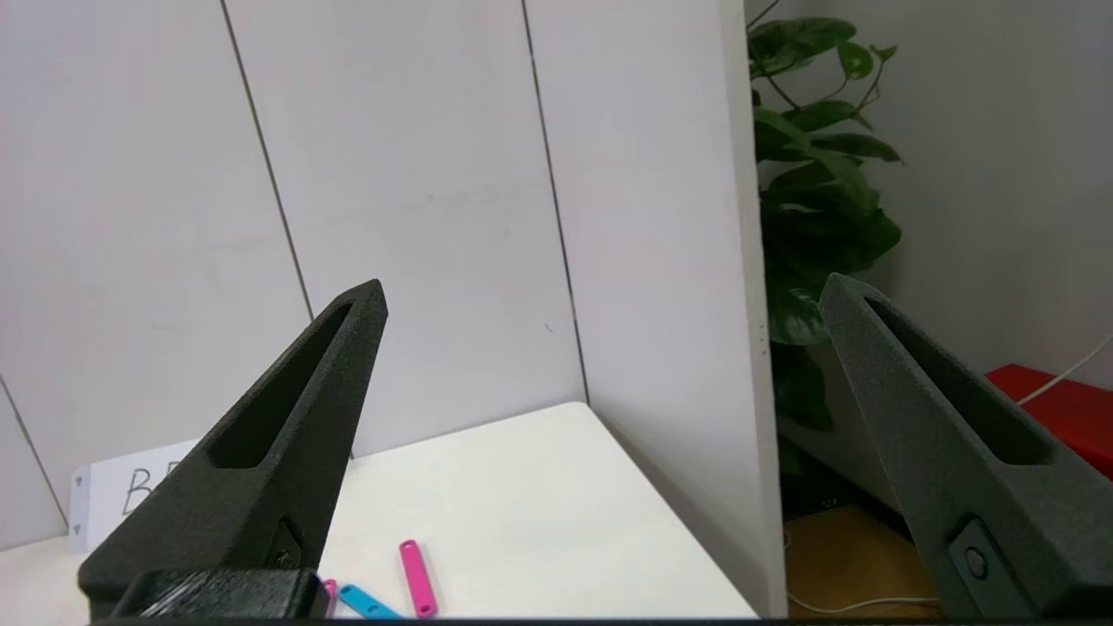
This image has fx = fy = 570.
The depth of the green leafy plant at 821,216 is 121 centimeters.
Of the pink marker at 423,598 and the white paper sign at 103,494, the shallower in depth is the pink marker.
